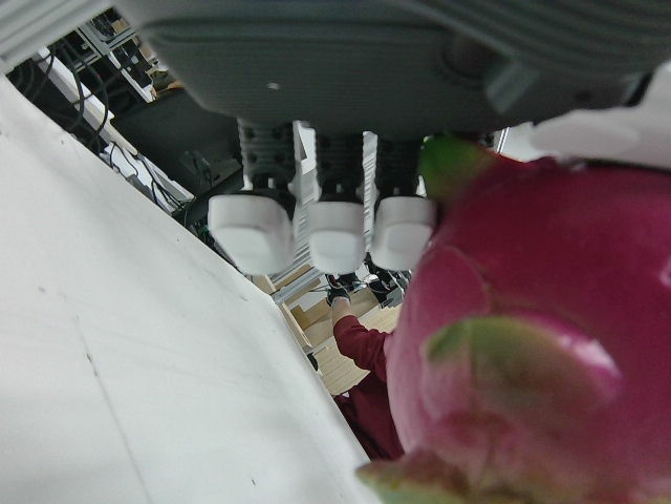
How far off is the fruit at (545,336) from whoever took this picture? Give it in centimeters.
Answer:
It's 8 cm away.
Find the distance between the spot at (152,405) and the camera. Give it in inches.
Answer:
15 in from the camera.
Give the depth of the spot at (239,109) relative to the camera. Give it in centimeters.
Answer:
The depth is 9 cm.
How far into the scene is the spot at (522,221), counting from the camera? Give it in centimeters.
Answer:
10 cm from the camera.
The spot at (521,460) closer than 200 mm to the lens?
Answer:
Yes
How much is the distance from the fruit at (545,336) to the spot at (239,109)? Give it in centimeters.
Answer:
It comes to 7 cm.
